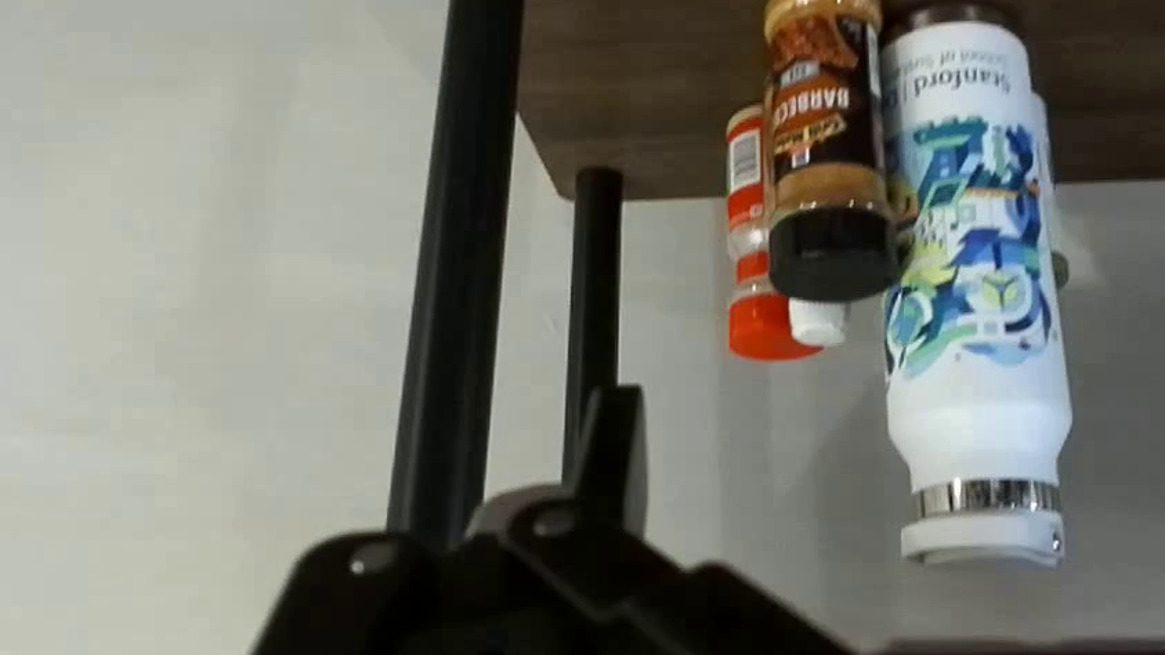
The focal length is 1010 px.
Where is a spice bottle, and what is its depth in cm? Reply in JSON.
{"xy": [828, 138], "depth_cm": 43.1}
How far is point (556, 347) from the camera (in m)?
0.744
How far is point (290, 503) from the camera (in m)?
0.716
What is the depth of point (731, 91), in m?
0.540
